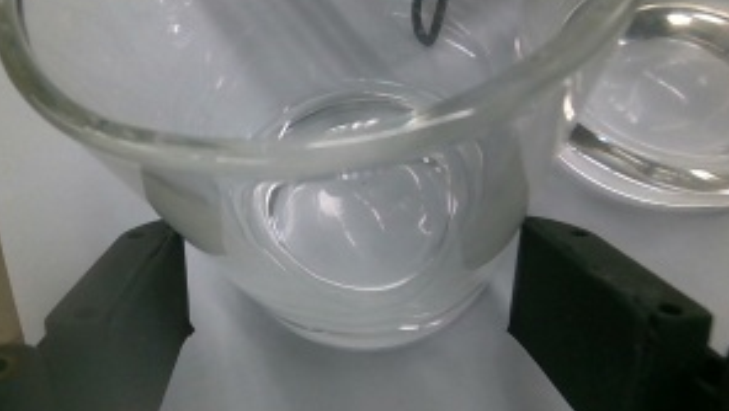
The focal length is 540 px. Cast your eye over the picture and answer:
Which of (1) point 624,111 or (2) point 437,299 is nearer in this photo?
(2) point 437,299

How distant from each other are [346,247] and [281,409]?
3.9 centimetres

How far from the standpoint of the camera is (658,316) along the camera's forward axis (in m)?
0.068

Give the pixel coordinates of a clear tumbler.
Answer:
[338,171]

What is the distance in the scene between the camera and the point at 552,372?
0.283 ft

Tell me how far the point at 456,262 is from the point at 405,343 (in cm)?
2.2

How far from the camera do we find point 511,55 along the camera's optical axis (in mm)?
152

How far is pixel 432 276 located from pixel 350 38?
89 mm

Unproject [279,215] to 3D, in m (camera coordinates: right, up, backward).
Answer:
(-0.018, -0.002, -0.113)

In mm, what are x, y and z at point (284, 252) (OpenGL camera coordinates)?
(-17, -10, -109)

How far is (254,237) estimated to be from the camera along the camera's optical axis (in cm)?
10.9

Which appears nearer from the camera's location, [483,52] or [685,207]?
[685,207]

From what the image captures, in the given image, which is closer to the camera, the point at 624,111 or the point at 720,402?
the point at 720,402

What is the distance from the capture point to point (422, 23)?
6.35 inches

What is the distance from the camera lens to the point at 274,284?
106 millimetres

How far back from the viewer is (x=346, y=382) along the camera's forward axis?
11.5cm

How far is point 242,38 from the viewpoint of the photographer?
167 mm

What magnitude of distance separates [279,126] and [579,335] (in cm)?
9.6
